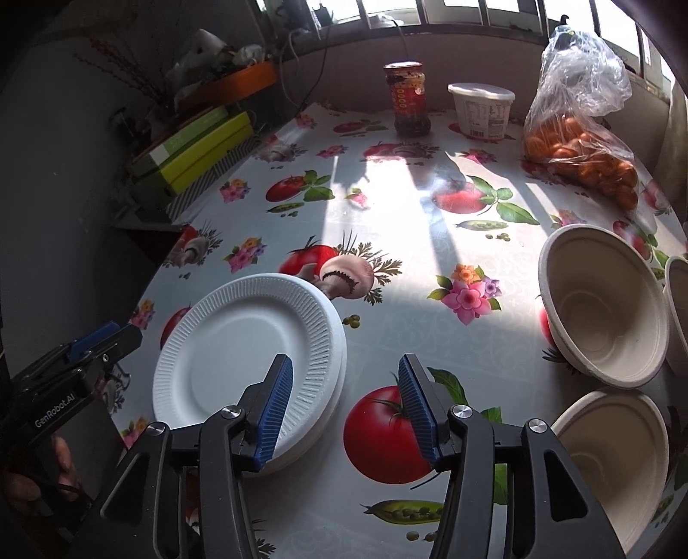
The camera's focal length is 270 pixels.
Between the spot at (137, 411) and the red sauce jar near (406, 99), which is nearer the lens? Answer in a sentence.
In the comparison between the red sauce jar near (406, 99) and the spot at (137, 411), the closer to the camera is the spot at (137, 411).
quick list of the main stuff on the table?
White plates, beige bowls, a jar, a white tub, a plastic bag of orange-brown items
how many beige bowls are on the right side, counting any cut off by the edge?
There are three beige bowls on the right.
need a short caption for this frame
A gripper with blue-padded jaws reaches over a sunlit, vegetable-print tablecloth set with white plates and beige bowls.
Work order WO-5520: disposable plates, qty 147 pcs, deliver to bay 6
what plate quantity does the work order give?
The work order gives 147 pcs.
